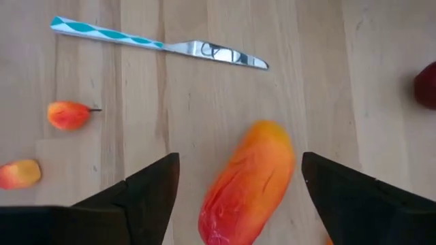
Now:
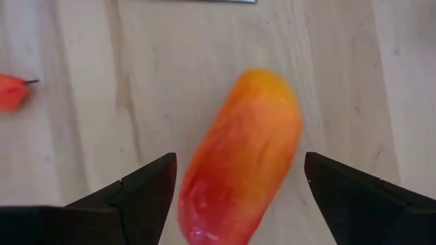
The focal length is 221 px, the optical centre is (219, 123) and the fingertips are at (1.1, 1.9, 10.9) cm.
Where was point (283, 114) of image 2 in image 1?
[283, 156]
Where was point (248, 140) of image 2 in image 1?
[257, 173]
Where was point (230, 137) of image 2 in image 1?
[244, 170]
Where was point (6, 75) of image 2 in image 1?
[79, 103]
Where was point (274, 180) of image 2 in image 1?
[273, 201]
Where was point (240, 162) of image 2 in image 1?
[250, 187]
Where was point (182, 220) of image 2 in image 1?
[202, 226]
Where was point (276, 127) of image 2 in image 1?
[277, 165]
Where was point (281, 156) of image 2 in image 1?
[279, 185]
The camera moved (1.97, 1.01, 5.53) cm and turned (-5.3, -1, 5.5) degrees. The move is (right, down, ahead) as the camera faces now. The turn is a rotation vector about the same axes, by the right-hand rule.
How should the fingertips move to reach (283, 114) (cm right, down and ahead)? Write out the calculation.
Same point in image 1: (283, 156)
Lens distortion: small
Without the rotation = (283, 156) rotated by (5.3, 1, -5.5) degrees = (289, 129)
Disparity in y = 129 - 114 = 15 px
Pixels from centre = 129 - 123 = 6 px
Depth = (focal length * move down - pixels from centre * move ahead) / disparity = (221 * 1.01 - 6 * 5.53) / 15 = (223.21 - 33.18) / 15 = 190.03 / 15 = 12.7 cm
Right of the camera = (x - centre x) * depth / focal length = (283 - 219) * 12.7 / 221 = 3.7 cm
Down from the camera = (y - centre y) * depth / focal length = (114 - 123) * 12.7 / 221 = -0.5 cm
From the fingertips = (right, down, depth) - fingertips = (3.7, -0.5, 12.7) - (1.1, 1.9, 10.9) = (2.6, -2.4, 1.8) cm
Between the fingers? no
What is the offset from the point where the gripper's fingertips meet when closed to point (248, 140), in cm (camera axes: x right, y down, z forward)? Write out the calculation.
Same point in image 1: (257, 173)
Lens distortion: small
Without the rotation = (257, 173) rotated by (5.3, 1, -5.5) degrees = (264, 148)
Disparity in x = 264 - 248 = 16 px
Pixels from centre = 264 - 219 = 45 px
Depth = (focal length * move right - pixels from centre * move ahead) / disparity = (221 * 1.97 - 45 * 5.53) / 16 = (435.37 - 248.85) / 16 = 186.52 / 16 = 11.7 cm
Right of the camera = (x - centre x) * depth / focal length = (248 - 219) * 11.7 / 221 = 1.5 cm
Down from the camera = (y - centre y) * depth / focal length = (140 - 123) * 11.7 / 221 = 0.9 cm
From the fingertips = (right, down, depth) - fingertips = (1.5, 0.9, 11.7) - (1.1, 1.9, 10.9) = (0.4, -1.0, 0.8) cm
Between the fingers? maybe
